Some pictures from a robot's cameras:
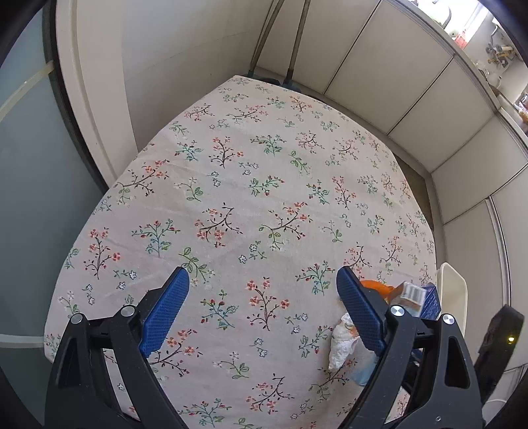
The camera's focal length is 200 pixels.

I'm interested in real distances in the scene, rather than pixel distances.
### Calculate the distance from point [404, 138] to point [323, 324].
~110.3 centimeters

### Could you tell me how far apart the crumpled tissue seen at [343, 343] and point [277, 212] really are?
~18.9 centimeters

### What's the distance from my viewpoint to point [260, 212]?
~26.4 centimeters

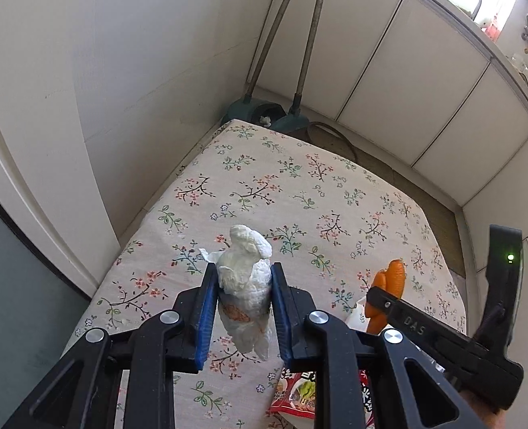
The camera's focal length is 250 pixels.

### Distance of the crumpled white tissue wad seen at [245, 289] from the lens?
~10.3 centimeters

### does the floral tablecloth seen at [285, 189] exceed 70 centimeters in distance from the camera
No

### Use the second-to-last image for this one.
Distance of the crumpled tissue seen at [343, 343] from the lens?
~19.0 centimeters

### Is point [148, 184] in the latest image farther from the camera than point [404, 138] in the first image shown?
No

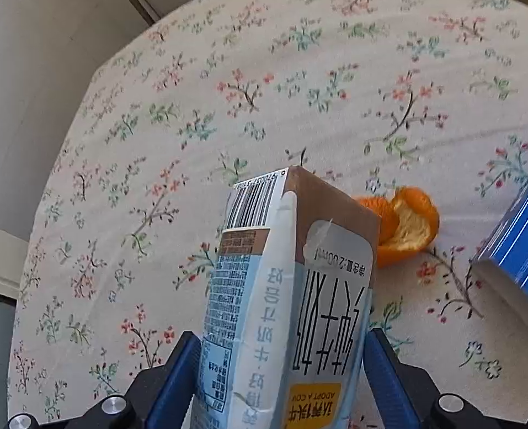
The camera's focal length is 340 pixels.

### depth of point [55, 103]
~57.7 centimeters

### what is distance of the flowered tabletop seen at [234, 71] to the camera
~30.3 centimeters

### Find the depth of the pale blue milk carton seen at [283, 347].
~8.5 centimeters

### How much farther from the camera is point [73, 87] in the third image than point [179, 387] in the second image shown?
42.7 centimeters

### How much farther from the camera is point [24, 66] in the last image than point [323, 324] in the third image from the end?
28.2 centimeters

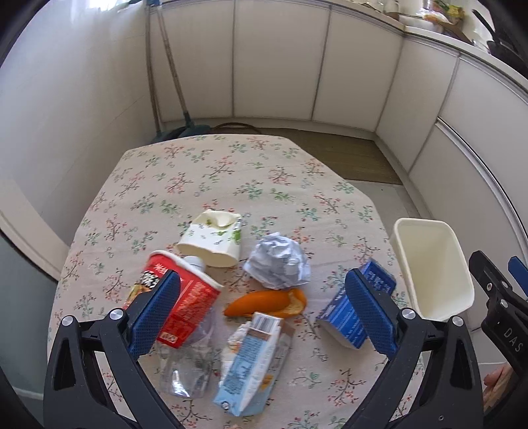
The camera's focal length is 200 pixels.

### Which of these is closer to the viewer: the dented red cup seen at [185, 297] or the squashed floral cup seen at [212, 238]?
The dented red cup

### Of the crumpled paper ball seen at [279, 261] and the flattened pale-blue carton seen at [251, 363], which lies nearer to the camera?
The flattened pale-blue carton

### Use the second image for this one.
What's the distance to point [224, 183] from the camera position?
~35.5 centimeters

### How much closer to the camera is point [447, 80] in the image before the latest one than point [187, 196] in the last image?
14.6 centimeters

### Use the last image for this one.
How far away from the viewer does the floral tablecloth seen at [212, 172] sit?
~39.3 centimeters

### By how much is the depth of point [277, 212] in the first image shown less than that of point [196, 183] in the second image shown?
6.8 centimeters

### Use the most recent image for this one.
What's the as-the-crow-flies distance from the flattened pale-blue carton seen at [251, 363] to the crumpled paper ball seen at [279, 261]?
~11.7 centimeters

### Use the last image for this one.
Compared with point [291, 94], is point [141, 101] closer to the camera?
Yes

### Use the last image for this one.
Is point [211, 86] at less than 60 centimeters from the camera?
No

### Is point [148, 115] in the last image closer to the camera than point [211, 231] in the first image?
No

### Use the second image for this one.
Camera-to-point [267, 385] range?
~22.2 centimeters

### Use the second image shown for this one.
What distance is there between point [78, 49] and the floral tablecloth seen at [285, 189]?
~35.1 centimeters

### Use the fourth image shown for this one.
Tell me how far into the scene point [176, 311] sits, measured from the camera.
~16.7 centimeters

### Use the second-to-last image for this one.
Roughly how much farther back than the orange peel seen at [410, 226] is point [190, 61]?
~17.1 centimeters

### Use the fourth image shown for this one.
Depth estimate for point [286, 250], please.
~22.1 centimeters

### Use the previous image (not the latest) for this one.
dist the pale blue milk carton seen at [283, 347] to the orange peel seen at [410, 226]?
~11.2 centimeters

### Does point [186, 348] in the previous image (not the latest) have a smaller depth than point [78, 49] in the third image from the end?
Yes

